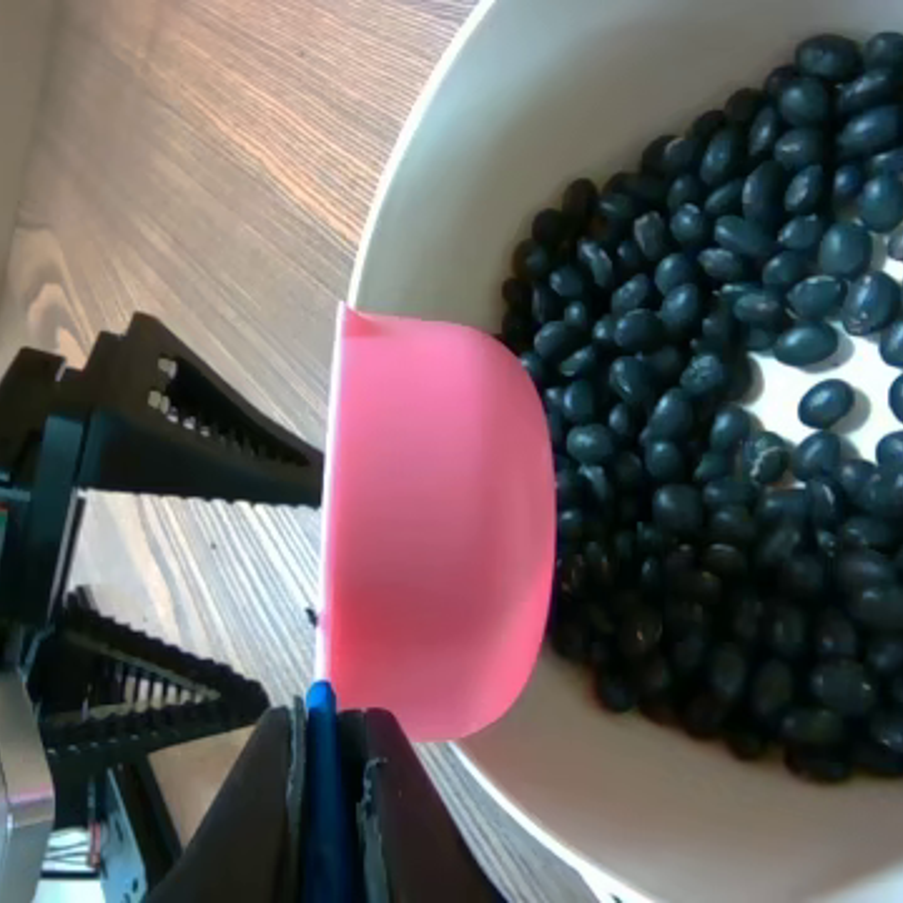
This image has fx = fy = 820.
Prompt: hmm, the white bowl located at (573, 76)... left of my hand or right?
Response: right

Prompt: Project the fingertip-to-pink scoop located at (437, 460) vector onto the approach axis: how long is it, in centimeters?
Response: 4.0 cm

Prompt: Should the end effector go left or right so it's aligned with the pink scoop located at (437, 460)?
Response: right

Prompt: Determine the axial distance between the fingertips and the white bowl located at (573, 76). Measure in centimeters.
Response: 11.1 cm

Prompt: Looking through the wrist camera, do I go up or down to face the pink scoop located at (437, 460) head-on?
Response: up

